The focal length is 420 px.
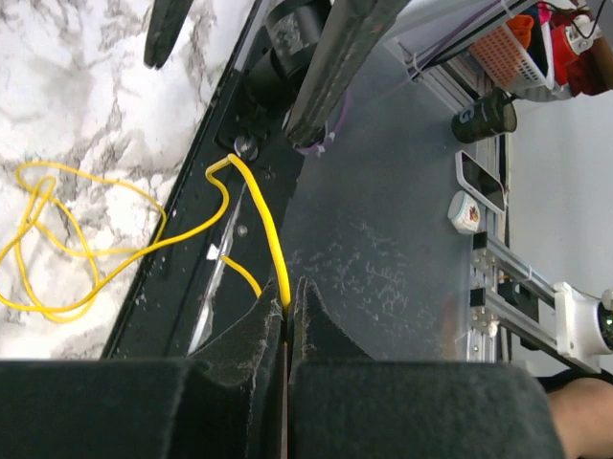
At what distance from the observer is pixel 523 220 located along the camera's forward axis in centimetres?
237.8

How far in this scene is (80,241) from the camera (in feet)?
1.163

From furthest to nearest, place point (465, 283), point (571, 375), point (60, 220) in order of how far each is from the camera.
point (571, 375)
point (465, 283)
point (60, 220)

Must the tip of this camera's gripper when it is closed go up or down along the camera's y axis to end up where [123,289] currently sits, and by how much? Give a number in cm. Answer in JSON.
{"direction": "down", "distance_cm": 3.2}

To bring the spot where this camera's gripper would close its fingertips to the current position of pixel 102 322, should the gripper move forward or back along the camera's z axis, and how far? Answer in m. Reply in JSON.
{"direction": "forward", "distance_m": 0.200}

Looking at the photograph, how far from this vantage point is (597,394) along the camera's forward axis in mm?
720

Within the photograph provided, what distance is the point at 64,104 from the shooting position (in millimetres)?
373

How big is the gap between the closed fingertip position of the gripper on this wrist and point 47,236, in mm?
282

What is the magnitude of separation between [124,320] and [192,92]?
25.4 centimetres

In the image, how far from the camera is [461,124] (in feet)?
2.548

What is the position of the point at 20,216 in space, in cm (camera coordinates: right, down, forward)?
(-22.8, -1.0, 33.1)

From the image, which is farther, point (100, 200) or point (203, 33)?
point (203, 33)

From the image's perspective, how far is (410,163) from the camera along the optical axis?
685mm

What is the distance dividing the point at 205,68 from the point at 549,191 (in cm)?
238.9

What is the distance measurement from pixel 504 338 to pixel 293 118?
0.754 meters

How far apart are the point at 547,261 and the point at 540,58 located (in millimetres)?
1562

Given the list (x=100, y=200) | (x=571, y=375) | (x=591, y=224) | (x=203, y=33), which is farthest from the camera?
(x=591, y=224)

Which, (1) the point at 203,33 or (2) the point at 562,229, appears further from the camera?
(2) the point at 562,229

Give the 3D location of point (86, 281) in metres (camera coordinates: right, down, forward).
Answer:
(-0.185, 0.044, 0.349)

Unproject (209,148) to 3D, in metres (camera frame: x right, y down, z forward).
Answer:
(-0.106, -0.088, 0.455)

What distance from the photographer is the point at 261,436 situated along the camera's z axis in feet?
0.193

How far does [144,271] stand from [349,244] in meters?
0.267

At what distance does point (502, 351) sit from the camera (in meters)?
0.731

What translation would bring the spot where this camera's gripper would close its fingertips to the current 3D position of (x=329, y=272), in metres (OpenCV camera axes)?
(0.033, 0.032, 0.367)

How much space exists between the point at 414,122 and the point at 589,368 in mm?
617

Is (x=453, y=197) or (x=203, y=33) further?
(x=453, y=197)

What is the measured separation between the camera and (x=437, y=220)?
69.3 centimetres
